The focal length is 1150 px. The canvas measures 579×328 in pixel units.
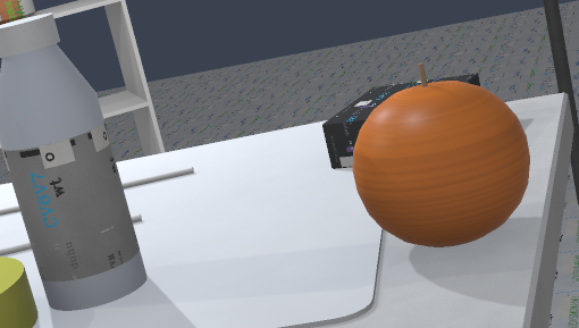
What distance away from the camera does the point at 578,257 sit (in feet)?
6.883

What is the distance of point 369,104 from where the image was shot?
690mm

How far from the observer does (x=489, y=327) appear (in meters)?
0.418

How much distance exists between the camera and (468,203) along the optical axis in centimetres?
47.6

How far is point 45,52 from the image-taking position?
1.699 feet

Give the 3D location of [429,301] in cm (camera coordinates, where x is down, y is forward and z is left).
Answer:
(5.4, 45.4, -5.5)

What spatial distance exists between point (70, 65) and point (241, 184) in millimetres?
188

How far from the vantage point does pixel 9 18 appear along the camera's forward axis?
172.4cm

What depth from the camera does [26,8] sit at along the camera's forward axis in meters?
1.735

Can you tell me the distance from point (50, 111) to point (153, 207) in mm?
184

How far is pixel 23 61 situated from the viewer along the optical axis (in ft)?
1.687

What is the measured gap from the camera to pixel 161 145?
1.768m

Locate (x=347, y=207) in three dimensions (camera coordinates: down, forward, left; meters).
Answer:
(0.022, 0.595, -0.030)

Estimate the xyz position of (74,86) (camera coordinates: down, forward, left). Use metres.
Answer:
(-0.035, 0.520, 0.098)
